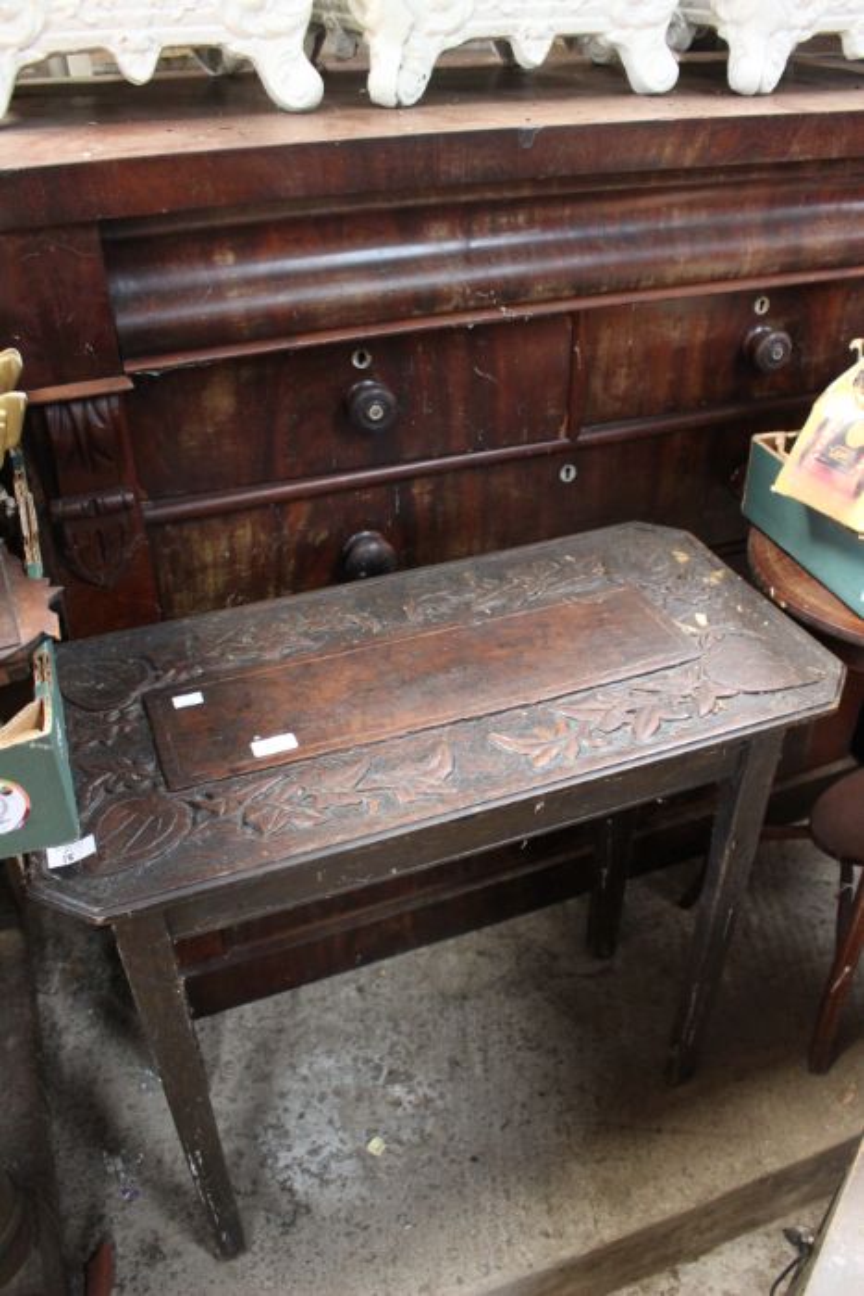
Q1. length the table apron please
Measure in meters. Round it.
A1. It's about 0.7 m long.

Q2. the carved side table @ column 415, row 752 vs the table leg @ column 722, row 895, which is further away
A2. The more distant is the table leg.

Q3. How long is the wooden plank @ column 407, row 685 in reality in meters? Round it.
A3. I'd say 0.6 m.

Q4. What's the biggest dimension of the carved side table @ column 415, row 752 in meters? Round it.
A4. Around 0.9 m long.

